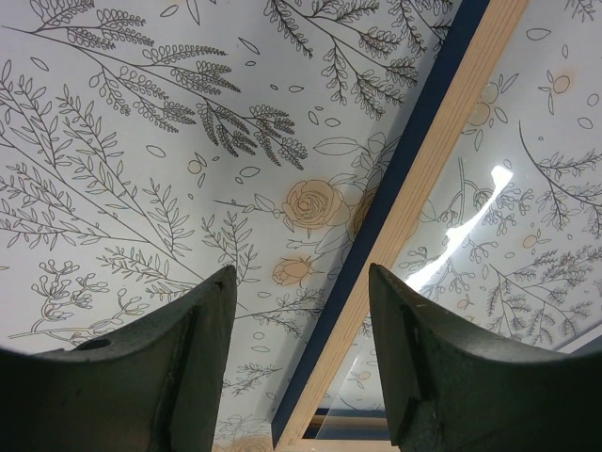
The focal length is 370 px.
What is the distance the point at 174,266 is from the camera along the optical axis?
0.180 metres

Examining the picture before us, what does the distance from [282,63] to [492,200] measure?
131 mm

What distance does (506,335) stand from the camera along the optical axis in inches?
10.18

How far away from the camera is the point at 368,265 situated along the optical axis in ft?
0.612

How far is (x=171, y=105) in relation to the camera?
0.144 meters

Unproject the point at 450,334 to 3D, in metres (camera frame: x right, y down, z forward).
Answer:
(0.031, 0.023, 0.079)

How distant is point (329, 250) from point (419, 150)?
6.8 cm

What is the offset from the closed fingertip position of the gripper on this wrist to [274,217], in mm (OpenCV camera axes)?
(-14, -24, 28)

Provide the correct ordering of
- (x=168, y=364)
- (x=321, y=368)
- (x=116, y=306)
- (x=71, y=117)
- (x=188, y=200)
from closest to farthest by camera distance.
(x=168, y=364)
(x=71, y=117)
(x=188, y=200)
(x=116, y=306)
(x=321, y=368)

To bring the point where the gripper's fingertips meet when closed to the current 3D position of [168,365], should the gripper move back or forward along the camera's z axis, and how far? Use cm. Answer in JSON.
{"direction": "back", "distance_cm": 7.4}

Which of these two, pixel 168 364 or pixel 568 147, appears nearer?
pixel 168 364

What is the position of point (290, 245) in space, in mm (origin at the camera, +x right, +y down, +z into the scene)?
(-8, 9, 187)

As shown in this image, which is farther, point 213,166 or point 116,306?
point 116,306

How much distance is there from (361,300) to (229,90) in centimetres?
11.9

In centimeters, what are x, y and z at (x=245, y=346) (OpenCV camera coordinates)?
(-3.6, 7.0, 21.5)

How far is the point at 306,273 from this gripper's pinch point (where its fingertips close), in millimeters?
49

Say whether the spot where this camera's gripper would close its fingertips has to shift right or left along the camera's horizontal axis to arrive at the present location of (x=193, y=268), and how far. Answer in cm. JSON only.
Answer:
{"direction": "left", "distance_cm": 5.4}

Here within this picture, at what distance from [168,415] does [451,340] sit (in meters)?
0.060

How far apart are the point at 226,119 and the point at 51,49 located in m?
0.064

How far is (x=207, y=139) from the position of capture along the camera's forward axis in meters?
0.154

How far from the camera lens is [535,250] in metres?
0.222

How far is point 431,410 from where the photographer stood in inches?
2.98

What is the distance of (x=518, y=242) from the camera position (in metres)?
0.216

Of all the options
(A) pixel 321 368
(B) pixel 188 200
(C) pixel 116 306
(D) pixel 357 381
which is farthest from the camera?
(D) pixel 357 381

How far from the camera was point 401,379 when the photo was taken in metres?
0.099

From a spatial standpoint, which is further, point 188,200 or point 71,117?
point 188,200

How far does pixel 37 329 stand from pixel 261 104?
0.158 m
